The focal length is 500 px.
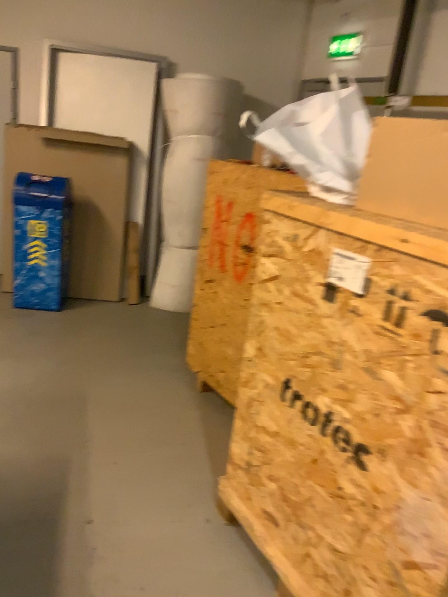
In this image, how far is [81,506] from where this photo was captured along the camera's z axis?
206 centimetres

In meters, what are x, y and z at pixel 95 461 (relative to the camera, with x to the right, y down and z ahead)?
(-0.60, 0.80, 2.35)

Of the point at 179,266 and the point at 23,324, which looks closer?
the point at 23,324

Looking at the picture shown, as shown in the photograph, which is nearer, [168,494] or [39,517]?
[39,517]

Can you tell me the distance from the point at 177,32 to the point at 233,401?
3381 millimetres

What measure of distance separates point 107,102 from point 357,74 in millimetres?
2133

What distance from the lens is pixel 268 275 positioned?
5.72 ft

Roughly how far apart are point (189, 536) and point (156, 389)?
4.00 feet

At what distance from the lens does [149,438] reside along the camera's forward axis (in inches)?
102

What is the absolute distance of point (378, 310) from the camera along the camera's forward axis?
132 cm

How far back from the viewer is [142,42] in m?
4.38

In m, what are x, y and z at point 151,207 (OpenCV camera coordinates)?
(-0.67, -0.79, 4.65)

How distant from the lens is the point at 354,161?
1607 millimetres

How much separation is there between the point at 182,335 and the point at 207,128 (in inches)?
67.8

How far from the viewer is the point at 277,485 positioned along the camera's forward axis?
1.75 meters

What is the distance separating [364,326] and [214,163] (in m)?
1.72

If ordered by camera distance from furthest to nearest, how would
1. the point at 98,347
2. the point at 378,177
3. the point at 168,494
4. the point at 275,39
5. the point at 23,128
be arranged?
the point at 275,39
the point at 23,128
the point at 98,347
the point at 168,494
the point at 378,177

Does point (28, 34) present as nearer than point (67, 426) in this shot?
No

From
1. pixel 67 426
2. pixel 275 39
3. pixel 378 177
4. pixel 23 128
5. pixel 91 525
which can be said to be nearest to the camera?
pixel 378 177

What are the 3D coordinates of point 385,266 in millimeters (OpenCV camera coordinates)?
(424, -68, 1301)

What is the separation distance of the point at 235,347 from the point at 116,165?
232cm

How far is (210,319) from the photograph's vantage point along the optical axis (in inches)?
114

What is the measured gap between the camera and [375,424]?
1.35 m
